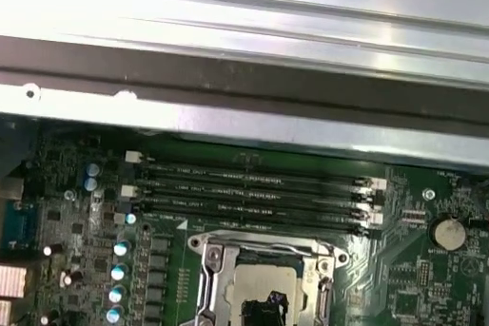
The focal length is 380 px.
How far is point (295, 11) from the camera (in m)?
0.263
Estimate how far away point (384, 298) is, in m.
0.243
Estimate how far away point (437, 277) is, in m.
0.244
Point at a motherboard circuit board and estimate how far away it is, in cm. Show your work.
Pixel: (138, 214)
Opposite edges: (38, 259), (487, 250)
Size in the image = √((487 - 38)² + (259 - 250)²) = 449 px
True size ≈ 28.8 cm
Distance from the camera = focal length · true size / size in the image = 380 · 28.8 / 449 = 24.4 cm
